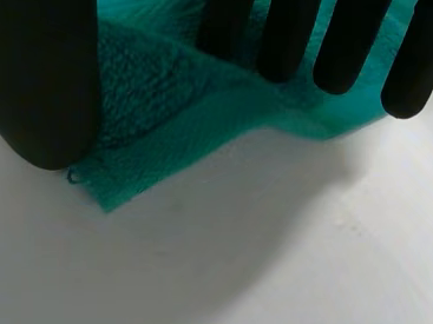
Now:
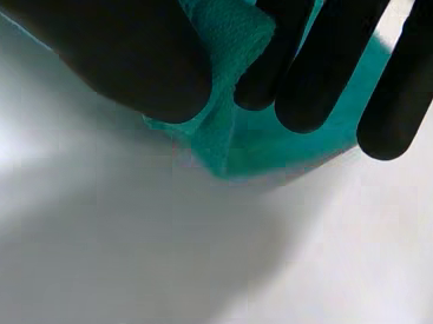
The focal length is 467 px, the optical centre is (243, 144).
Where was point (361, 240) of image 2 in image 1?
out of view
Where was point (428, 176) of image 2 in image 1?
out of view
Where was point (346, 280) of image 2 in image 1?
out of view
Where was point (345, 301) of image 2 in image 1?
out of view
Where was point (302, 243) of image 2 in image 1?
out of view
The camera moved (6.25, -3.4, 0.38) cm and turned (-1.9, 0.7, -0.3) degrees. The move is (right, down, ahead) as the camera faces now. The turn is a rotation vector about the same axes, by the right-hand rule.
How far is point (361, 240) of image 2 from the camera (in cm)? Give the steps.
In image 1: out of view, so can't triangulate
Estimated depth ≈ 23.2 cm
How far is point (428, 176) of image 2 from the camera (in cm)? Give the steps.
In image 1: out of view, so can't triangulate
Estimated depth ≈ 31.2 cm
